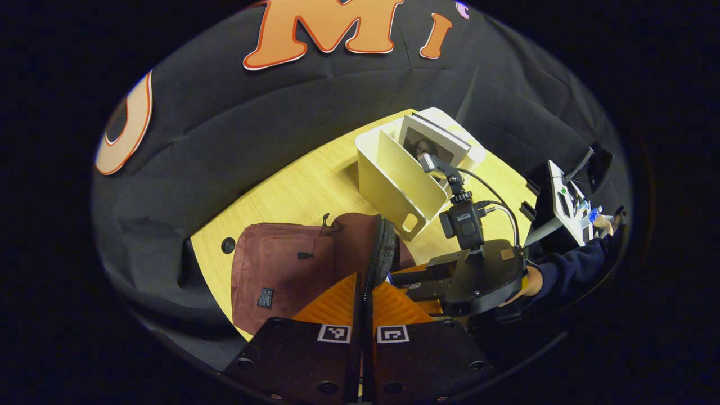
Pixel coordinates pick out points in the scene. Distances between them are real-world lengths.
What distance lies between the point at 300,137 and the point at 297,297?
454mm

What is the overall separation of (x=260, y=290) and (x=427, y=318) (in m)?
0.342

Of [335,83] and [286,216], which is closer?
[335,83]

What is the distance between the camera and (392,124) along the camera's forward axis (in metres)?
0.401

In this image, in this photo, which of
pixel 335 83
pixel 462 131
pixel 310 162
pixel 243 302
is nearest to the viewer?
pixel 243 302

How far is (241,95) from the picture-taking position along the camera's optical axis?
0.728 feet

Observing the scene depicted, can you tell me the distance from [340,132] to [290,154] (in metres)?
0.194

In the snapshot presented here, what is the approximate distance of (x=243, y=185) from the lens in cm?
44.1

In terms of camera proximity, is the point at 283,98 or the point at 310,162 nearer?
the point at 283,98

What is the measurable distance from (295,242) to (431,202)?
12.44 inches

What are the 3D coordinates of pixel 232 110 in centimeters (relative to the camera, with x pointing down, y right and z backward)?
(-20.8, -24.2, -23.6)

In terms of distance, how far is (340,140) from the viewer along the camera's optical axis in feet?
2.007

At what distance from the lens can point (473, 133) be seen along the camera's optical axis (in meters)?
0.845

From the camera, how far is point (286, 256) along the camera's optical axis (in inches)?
13.03

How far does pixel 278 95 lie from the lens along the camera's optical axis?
28.1 cm

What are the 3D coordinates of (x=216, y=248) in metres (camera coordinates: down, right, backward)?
(0.144, -0.419, -0.400)

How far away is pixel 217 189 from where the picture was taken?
36.9 cm

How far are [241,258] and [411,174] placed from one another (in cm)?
42.8

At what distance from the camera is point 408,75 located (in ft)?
1.486

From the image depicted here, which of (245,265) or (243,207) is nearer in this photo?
(245,265)

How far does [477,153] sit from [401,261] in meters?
0.391

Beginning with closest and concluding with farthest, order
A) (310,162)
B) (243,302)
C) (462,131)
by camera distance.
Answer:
1. (243,302)
2. (462,131)
3. (310,162)

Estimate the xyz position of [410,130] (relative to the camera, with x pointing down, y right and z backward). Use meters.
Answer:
(-0.194, 0.119, -0.363)
